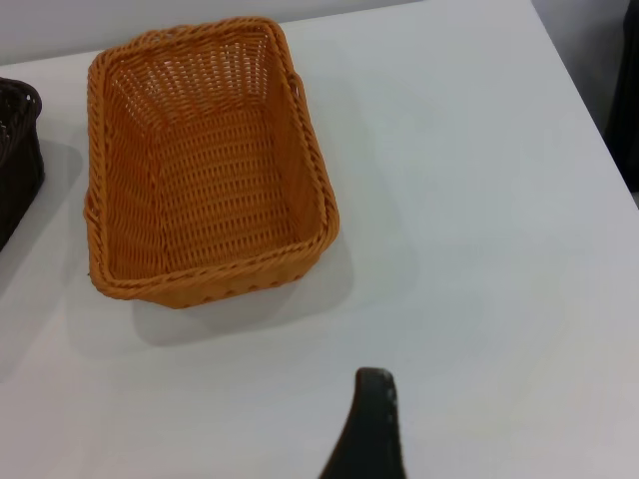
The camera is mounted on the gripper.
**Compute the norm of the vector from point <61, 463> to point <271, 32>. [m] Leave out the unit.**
0.433

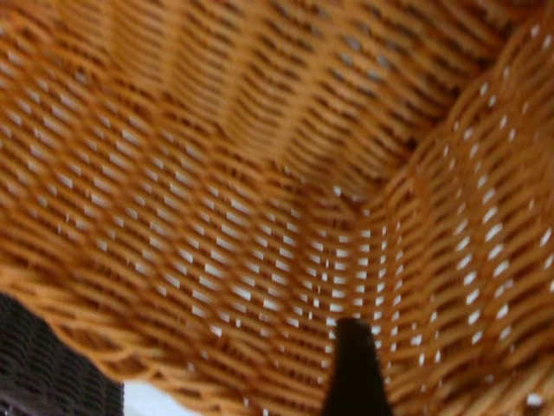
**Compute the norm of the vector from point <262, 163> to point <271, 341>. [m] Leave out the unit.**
0.071

